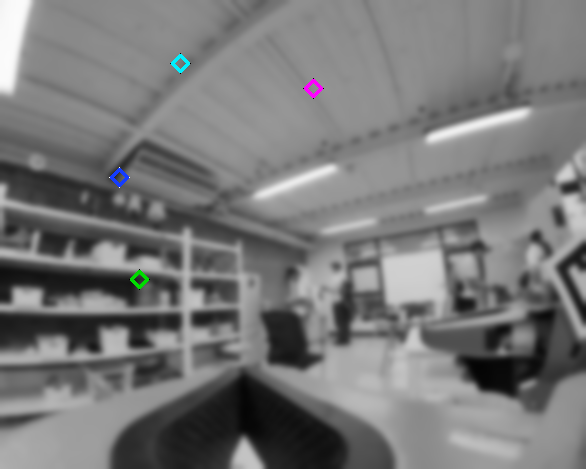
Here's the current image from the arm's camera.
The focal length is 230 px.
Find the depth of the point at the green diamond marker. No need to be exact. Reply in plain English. Seen from the camera, the point at the green diamond marker lies at a depth of 8ft.
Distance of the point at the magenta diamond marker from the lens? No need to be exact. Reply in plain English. Looking through the camera, the point at the magenta diamond marker is about 7ft away.
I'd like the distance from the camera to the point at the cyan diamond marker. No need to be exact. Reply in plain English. Along the camera's viewing axis, the point at the cyan diamond marker is 5ft out.
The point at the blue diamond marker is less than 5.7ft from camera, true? No.
